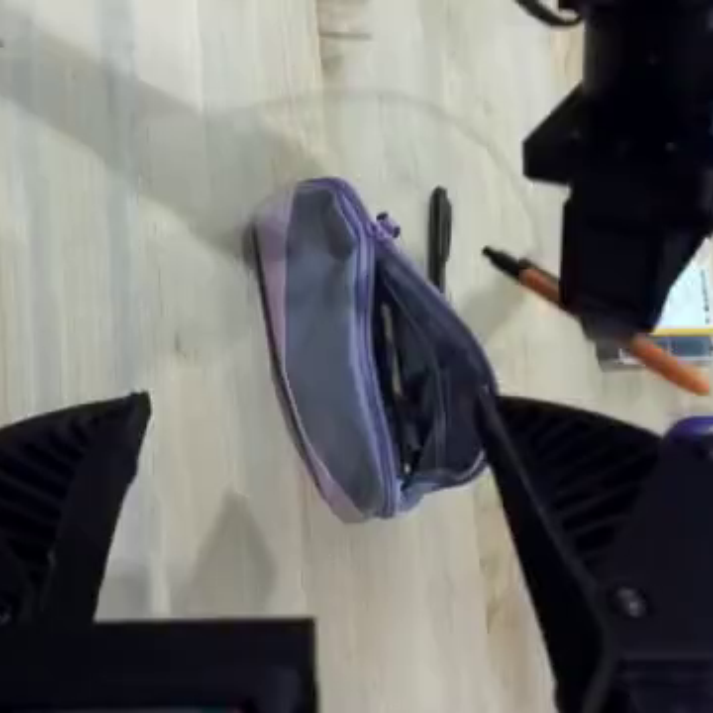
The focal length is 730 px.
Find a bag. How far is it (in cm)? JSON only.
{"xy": [412, 452], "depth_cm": 47.7}
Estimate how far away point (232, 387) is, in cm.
47.6
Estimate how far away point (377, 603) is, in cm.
49.2
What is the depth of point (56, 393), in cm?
43.4
